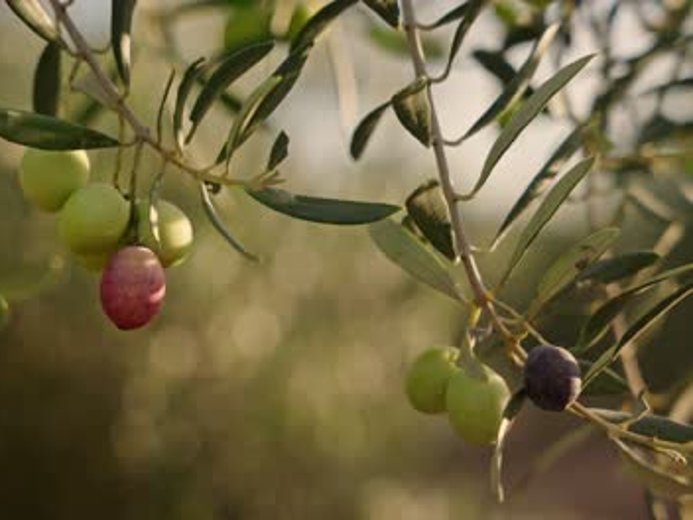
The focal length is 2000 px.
the green olive at pixel (477, 404) real width (centimeters)	1.6
the dark purple olive at pixel (552, 377) - width (centimeters)	1.4
width of the olive fruit with highlight at pixel (132, 288) (centimeters)	1.6
approx. length of the out-of-focus leaf at pixel (321, 207) (centimeters)	4.0
the dark purple olive at pixel (552, 377) depth estimate (centimeters)	50.8
lens-to-olive fruit with highlight at pixel (132, 288) distance (centimeters)	51.4
